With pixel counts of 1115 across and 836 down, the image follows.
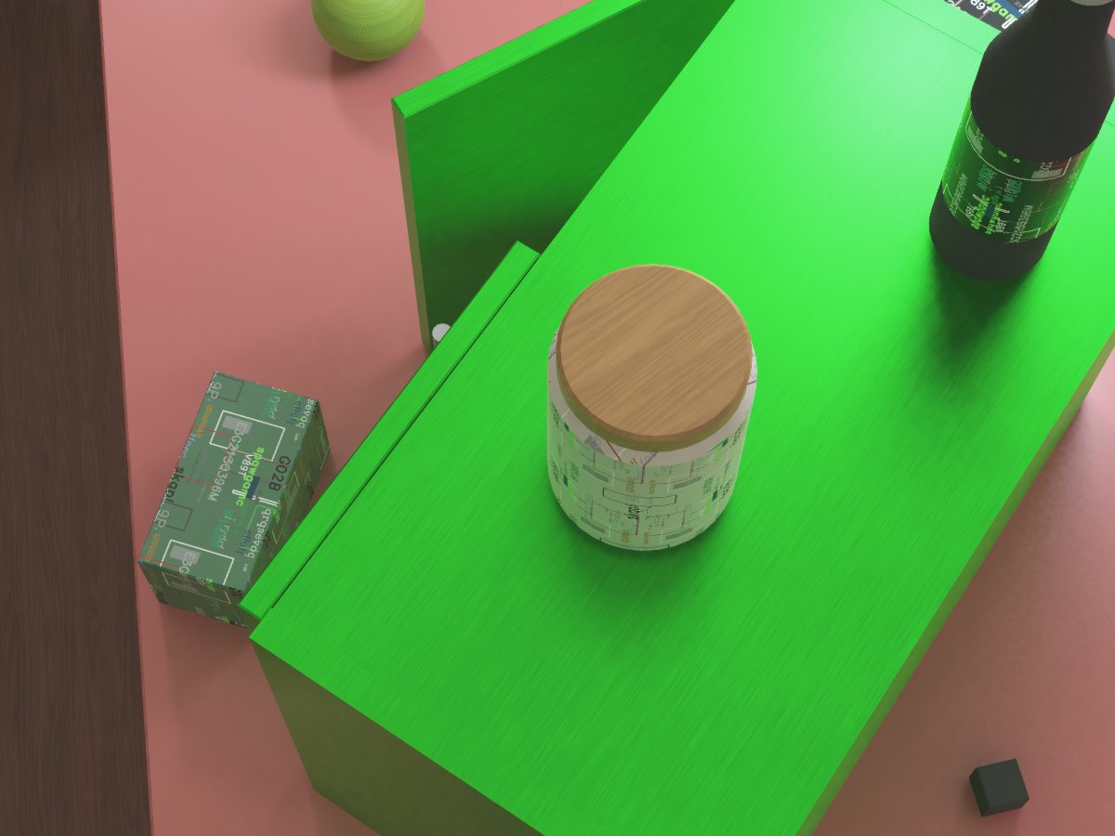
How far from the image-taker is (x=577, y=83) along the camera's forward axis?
3.782 feet

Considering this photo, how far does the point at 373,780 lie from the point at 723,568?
23.2 centimetres

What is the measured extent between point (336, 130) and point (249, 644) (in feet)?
1.18

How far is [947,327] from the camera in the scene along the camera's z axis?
1041mm

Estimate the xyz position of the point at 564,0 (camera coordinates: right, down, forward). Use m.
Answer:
(0.005, -0.287, 1.466)

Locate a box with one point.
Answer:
(233, 495)

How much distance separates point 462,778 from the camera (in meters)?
0.95

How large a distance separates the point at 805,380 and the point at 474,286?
32.3cm

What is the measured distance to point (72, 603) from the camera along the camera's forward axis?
2.22m

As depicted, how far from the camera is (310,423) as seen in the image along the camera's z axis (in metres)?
1.26

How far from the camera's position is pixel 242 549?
1.23 meters

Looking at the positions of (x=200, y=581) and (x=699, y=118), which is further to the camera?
(x=200, y=581)

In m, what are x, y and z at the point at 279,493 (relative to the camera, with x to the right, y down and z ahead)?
(-0.161, 0.044, 1.239)

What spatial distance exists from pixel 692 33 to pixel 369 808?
463 mm

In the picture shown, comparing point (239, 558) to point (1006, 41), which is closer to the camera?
point (1006, 41)

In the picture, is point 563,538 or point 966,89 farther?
point 966,89

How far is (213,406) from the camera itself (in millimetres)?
1261

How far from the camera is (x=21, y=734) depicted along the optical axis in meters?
2.17
